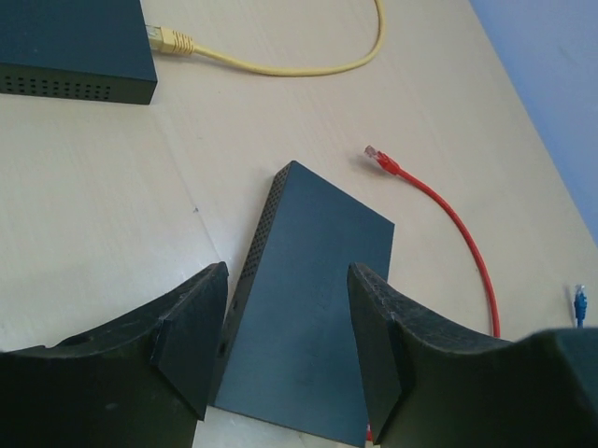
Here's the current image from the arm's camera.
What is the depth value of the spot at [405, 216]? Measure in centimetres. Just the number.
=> 33.7
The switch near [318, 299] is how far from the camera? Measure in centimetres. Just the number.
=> 22.6
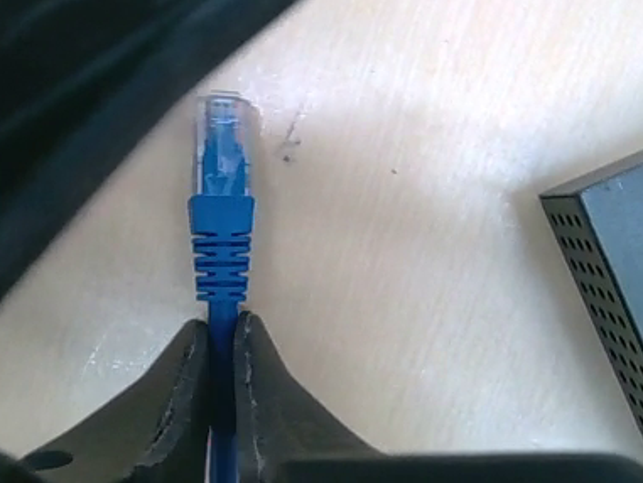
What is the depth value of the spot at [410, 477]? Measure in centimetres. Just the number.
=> 3.4
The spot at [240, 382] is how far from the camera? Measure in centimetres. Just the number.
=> 10.7
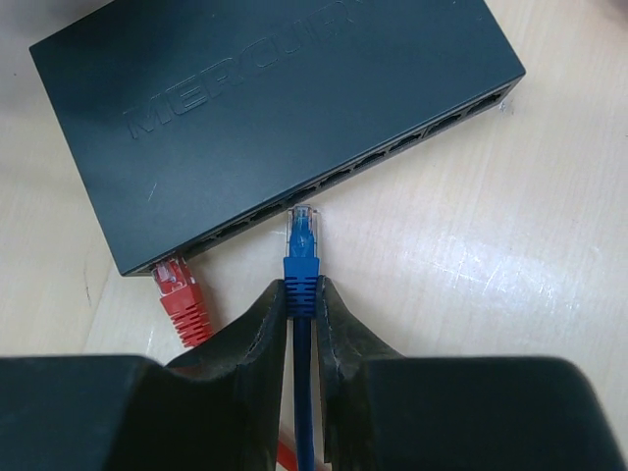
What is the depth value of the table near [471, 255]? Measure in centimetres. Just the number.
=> 15.0
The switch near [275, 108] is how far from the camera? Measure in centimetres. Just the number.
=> 13.7
